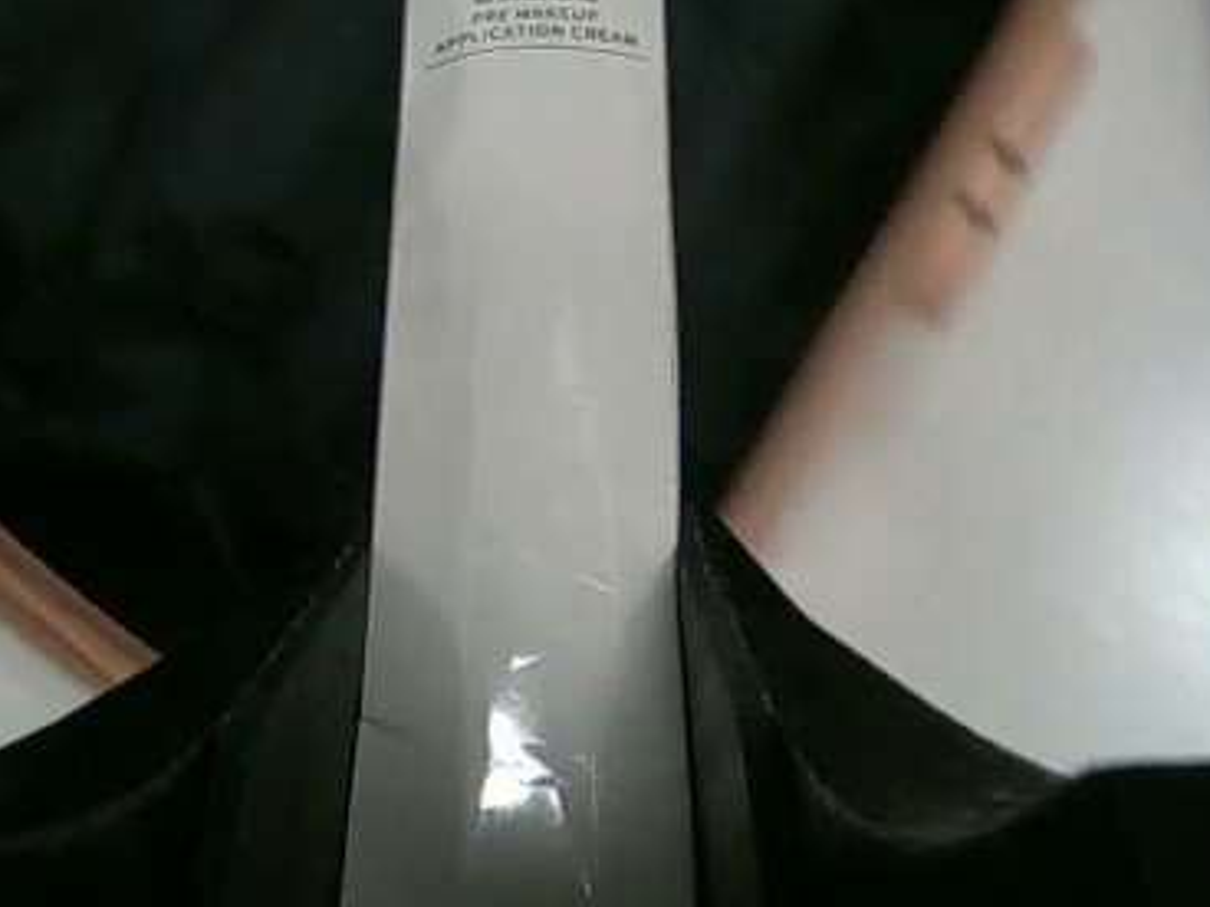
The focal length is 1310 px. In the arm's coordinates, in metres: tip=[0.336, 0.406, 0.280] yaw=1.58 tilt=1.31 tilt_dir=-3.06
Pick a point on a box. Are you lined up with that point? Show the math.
Box: at (517, 326)
Going straight down, the gripper lands at: (533, 535)
Offset right in the picture ~ 0.003 m
Offset up in the picture ~ 0.019 m
Picture right, in the arm's axes = (cos(yaw), sin(yaw)) = (cos(1.58), sin(1.58)) = (-0.009, 1.000)
Picture up, in the arm's axes = (-sin(yaw), cos(yaw)) = (-1.000, -0.009)
Move = offset right * picture right + offset up * picture up = 0.003 * (-0.009, 1.000) + 0.019 * (-1.000, -0.009) = (-0.019, 0.003) m
Target = tip + move = (0.336, 0.406) + (-0.019, 0.003) = (0.317, 0.409) m
Distance to move = sqrt((-0.019)**2 + 0.003**2) = 0.019 m
Lined up (within 0.02 m)? 0.019 < 0.02, so yes
